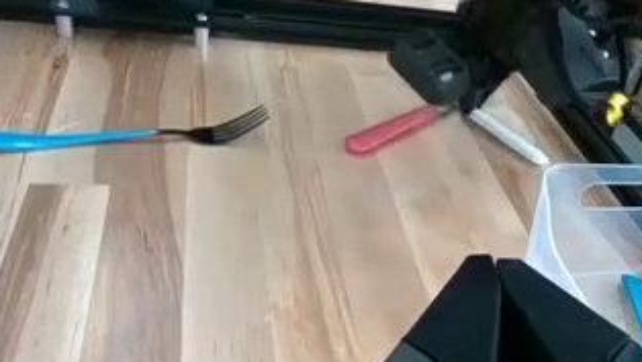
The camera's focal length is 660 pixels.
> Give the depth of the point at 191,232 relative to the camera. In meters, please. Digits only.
0.409
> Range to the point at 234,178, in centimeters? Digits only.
45.6
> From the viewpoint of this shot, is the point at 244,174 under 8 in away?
No
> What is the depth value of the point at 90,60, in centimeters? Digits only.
55.8
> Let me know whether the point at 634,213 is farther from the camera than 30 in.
No
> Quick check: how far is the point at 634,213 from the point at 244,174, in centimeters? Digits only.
25.9
